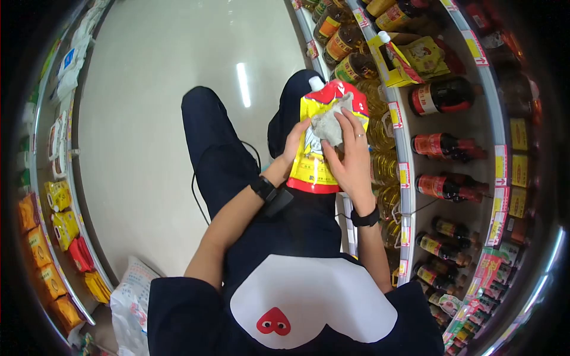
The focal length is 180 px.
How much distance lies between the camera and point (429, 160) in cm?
56.7

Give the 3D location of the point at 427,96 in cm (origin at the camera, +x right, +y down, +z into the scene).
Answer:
(43.3, -28.7, 41.5)

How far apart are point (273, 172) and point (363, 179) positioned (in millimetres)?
181

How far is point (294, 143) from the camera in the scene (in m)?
0.346

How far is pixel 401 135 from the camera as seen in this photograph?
512 mm

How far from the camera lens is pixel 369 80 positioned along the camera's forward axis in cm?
64.4

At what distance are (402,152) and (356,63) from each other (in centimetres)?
42.9

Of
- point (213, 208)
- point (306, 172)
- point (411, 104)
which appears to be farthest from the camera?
point (411, 104)

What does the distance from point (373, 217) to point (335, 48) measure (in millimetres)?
808

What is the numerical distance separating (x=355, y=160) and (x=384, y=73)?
357mm

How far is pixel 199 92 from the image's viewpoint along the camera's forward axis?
41.2cm

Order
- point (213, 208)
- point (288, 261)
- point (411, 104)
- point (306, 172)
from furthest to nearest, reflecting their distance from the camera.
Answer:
point (411, 104) → point (213, 208) → point (306, 172) → point (288, 261)

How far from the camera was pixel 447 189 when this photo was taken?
1.355 feet

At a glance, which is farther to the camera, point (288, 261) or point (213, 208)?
point (213, 208)

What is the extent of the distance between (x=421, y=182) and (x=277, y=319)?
23.30 inches

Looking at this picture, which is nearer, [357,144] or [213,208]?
[357,144]

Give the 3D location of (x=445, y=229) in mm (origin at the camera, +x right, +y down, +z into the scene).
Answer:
(583, 166, 498)

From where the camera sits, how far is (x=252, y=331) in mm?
153

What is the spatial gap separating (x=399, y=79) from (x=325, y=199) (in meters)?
0.413

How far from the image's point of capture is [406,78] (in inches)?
13.66

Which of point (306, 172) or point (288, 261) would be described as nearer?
point (288, 261)

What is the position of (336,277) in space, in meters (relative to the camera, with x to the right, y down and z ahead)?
(0.069, 0.144, 0.255)

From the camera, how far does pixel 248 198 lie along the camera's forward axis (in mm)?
368
